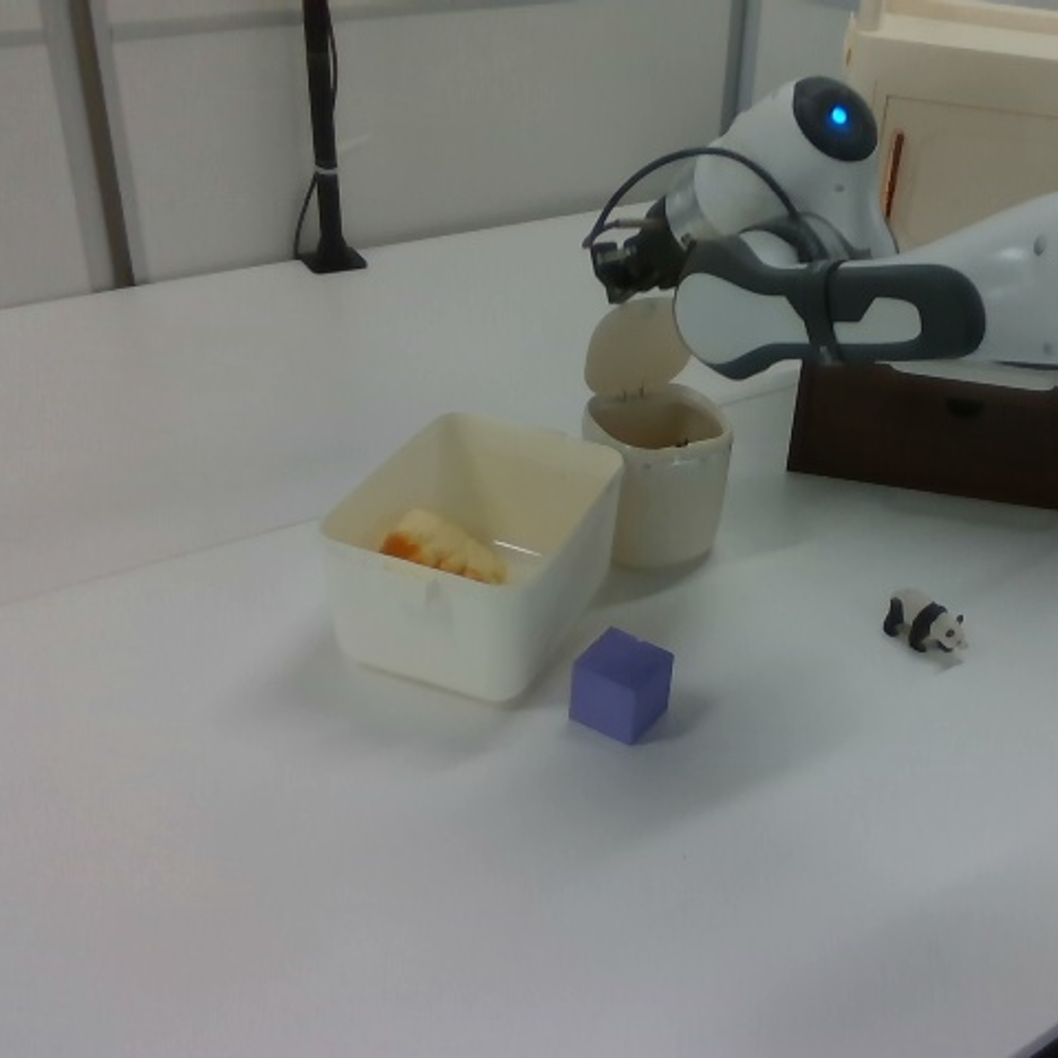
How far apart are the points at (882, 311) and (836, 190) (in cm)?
15.0
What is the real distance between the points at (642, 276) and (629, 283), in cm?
3.0
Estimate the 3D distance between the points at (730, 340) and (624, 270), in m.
0.300
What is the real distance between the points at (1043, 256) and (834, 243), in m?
0.208
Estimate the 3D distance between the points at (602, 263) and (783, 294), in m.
0.296
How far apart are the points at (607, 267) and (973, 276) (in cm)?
42.0
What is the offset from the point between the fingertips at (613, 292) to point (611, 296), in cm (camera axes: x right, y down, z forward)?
-0.1, 0.6, -1.0
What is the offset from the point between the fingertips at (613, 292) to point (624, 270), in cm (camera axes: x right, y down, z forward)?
1.3, -1.1, -5.1
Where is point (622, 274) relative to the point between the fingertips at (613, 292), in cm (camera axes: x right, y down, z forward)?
1.1, -0.6, -5.4
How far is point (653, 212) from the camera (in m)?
1.101
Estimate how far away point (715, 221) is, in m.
1.021
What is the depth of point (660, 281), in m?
1.180
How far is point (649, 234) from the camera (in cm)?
110.2
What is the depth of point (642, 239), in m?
1.112
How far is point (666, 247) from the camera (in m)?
1.090
